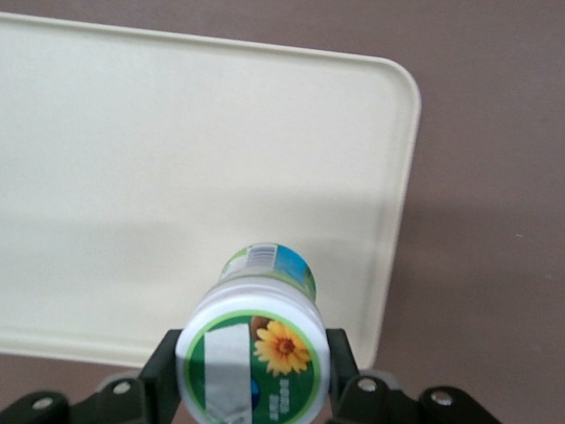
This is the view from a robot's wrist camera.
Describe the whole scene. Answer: A black gripper holds a white plastic container with a green label showing a yellow flower. Behind it, a cream-coloured tray with rounded corners lies on a plain brown surface. The tray looks empty.
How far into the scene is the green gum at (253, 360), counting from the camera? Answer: 13.1 centimeters
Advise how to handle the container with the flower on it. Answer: Grip it firmly by its sides without squeezing hard enough to dent the plastic.
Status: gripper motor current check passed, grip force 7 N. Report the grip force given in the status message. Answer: The grip force is 7 N.
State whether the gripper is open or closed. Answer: Closed around an object
